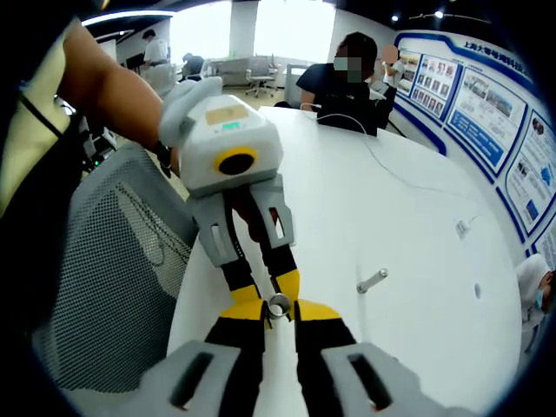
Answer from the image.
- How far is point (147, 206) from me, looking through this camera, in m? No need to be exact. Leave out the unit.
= 0.19
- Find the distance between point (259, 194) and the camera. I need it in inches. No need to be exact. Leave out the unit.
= 6
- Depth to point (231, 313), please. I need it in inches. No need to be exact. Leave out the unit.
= 3
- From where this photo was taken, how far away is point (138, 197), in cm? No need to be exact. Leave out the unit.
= 18
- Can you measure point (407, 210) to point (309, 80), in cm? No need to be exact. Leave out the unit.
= 82
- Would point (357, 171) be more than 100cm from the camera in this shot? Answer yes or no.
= No
